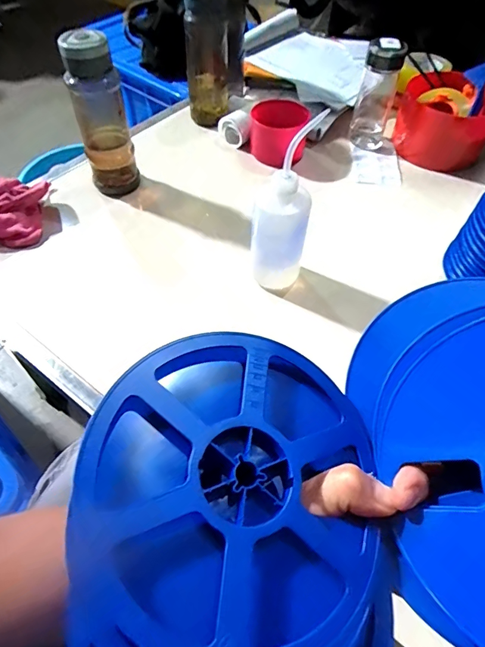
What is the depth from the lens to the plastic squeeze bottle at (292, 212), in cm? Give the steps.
Edge pixels: (311, 120), (278, 293)
Physical span across the view ≈ 22.0 cm
Apparent span = sqrt((311 - 278)^2 + (293 - 120)^2) = 176 px
Focal length ≈ 420 px
Depth = focal length * physical span / apparent span = 420 * 22.0 / 176 = 52.5 cm
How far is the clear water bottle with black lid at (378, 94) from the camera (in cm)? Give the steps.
Edge pixels: (391, 37), (360, 148)
Physical span across the view ≈ 21.3 cm
Apparent span = sqrt((391 - 360)^2 + (148 - 37)^2) = 115 px
Depth = focal length * physical span / apparent span = 420 * 21.3 / 115 = 77.8 cm
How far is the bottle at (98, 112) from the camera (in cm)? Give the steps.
Edge pixels: (77, 29), (125, 195)
Physical span across the view ≈ 26.2 cm
Apparent span = sqrt((125 - 77)^2 + (195 - 29)^2) = 173 px
Depth = focal length * physical span / apparent span = 420 * 26.2 / 173 = 63.6 cm
